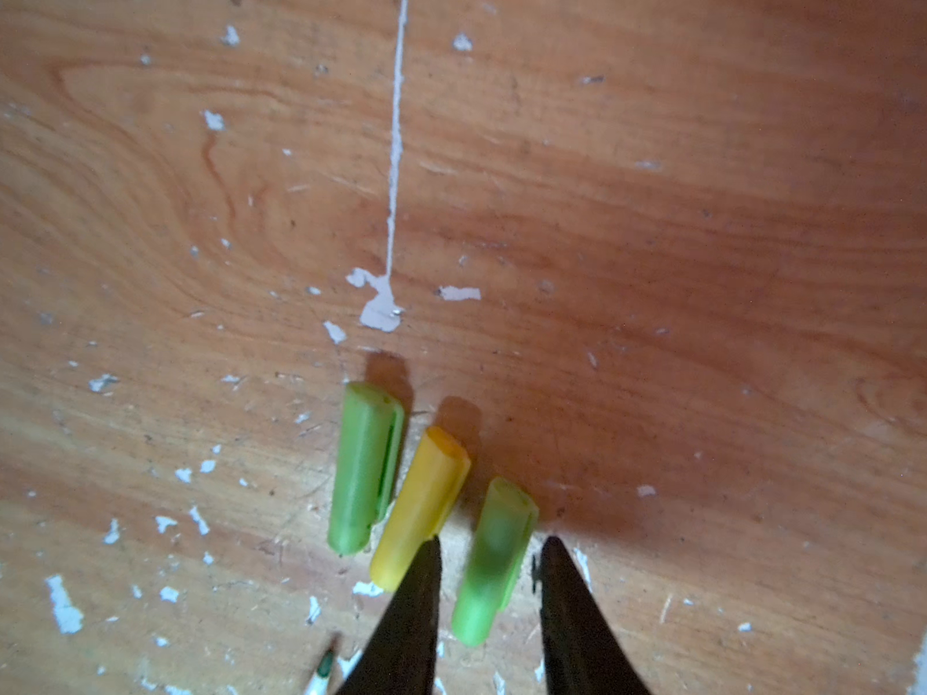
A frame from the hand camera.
Prompt: Let me know the length of the green pen cap at pixel (510,512). Answer in m. Answer in JSON.
Response: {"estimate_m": 0.042}

Prompt: How wide is the green pen cap at pixel (510,512) from the gripper's point of view? Answer in m. Answer in JSON.
Response: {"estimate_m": 0.013}

Prompt: How wide is the yellow cap at pixel (432,483) from the gripper's point of view? Answer in m. Answer in JSON.
Response: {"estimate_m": 0.013}

Prompt: The yellow cap at pixel (432,483) length? Answer in m. Answer in JSON.
Response: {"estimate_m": 0.041}

